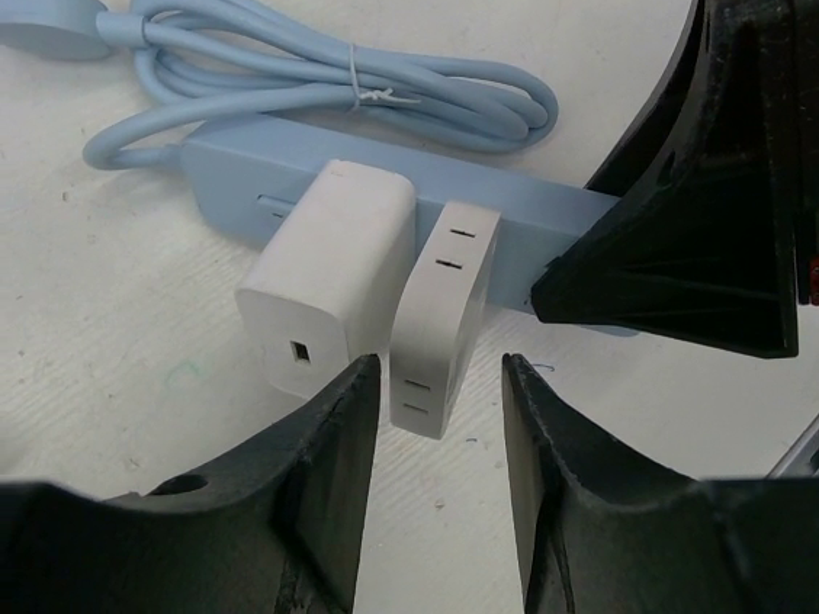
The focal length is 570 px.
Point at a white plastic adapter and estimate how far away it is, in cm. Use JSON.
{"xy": [317, 298], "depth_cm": 14.2}
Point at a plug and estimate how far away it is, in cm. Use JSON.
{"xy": [47, 18], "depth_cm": 17.7}
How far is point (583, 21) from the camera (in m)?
0.299
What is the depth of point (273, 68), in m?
0.203
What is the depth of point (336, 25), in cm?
25.6
